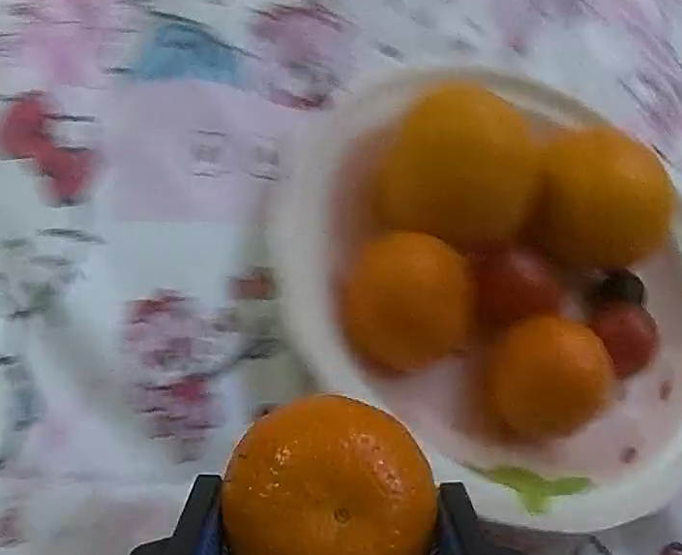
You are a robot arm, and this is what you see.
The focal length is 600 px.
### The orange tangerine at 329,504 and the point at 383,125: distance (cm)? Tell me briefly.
approx 16.7cm

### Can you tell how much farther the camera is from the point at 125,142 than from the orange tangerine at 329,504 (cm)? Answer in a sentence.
It's 10.8cm farther away.

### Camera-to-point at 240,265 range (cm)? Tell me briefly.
About 19.9cm from the camera.

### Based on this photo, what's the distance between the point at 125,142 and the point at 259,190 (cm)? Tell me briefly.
Around 5.2cm, point to point.

